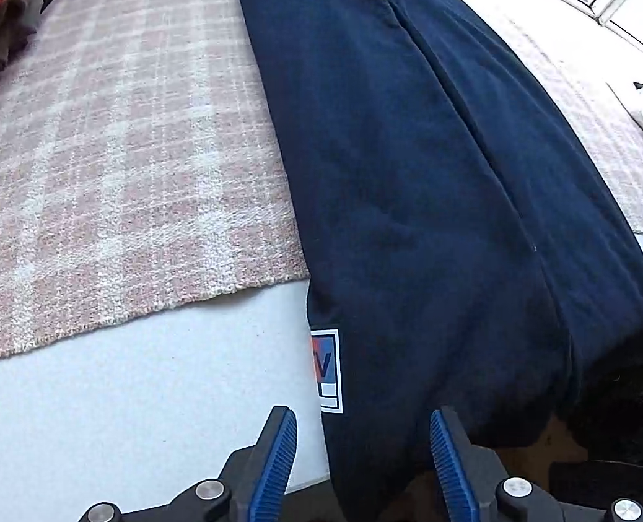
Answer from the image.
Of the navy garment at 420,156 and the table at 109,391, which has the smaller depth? the table
